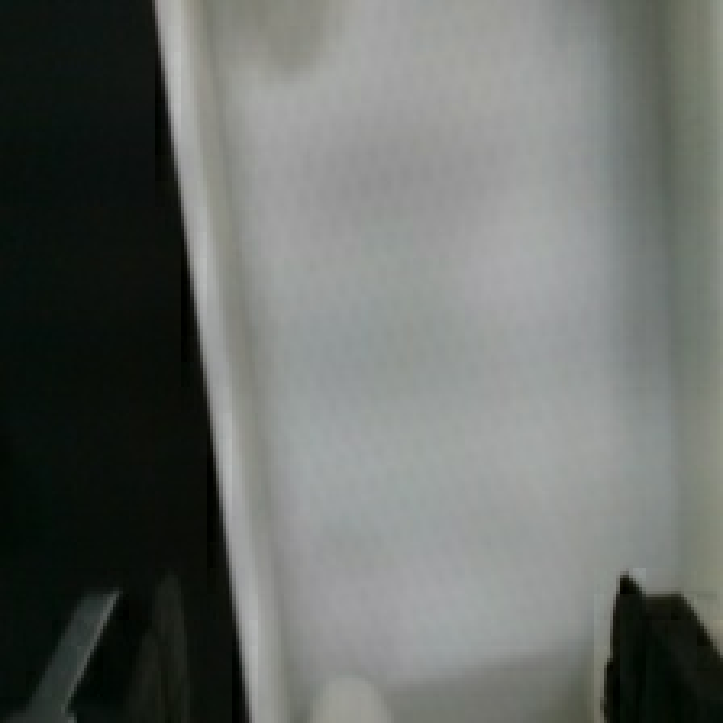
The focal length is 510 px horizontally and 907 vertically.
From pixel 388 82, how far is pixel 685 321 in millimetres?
104

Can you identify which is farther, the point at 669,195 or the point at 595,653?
the point at 595,653

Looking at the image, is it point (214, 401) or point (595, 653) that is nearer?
point (214, 401)

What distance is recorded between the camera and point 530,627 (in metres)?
0.188

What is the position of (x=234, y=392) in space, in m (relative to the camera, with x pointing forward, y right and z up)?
(0.174, -0.045, -0.007)

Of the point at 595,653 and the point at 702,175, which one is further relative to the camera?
the point at 595,653

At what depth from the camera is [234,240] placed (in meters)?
0.172

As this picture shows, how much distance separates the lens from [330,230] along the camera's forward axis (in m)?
0.172

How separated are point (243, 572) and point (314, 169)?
7.9 centimetres

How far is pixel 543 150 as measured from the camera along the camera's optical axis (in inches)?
6.64

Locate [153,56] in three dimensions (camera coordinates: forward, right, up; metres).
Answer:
(0.167, -0.069, 0.055)

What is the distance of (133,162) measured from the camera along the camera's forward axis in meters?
0.171

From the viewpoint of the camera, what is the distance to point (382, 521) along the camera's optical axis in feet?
0.603

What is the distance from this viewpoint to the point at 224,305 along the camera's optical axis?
0.551ft

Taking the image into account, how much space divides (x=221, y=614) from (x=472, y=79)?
13.9 cm

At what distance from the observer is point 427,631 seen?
0.619 ft

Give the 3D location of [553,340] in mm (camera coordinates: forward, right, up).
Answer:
(176, 64, 3)

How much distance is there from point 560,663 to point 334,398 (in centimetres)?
10.0

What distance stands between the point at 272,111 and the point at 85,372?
0.275 feet

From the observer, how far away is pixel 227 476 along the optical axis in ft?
0.532

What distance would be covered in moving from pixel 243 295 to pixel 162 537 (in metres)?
0.059
